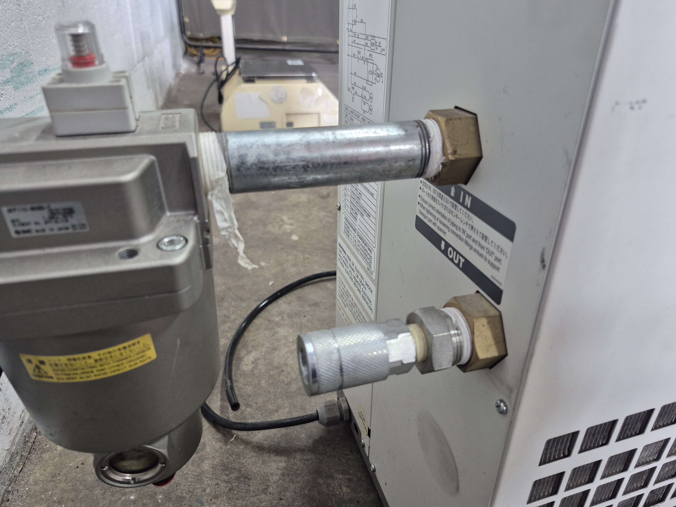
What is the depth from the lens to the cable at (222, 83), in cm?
168.0
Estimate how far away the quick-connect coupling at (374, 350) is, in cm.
21.0
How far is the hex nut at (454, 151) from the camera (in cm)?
22.2
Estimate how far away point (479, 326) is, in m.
0.214
